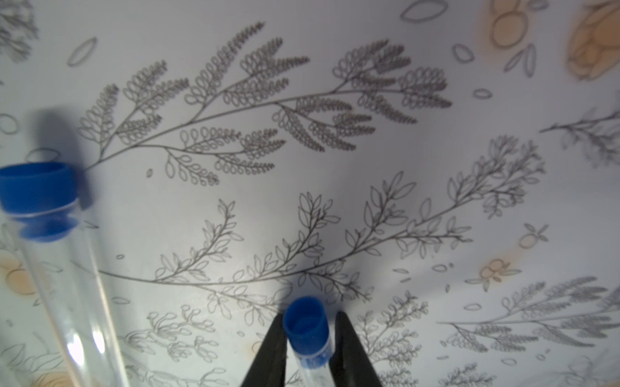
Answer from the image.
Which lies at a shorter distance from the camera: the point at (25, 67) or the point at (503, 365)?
point at (25, 67)
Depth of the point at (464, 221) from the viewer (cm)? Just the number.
8.3
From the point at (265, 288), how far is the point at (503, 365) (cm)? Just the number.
11.1
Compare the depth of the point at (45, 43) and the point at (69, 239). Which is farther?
point at (69, 239)
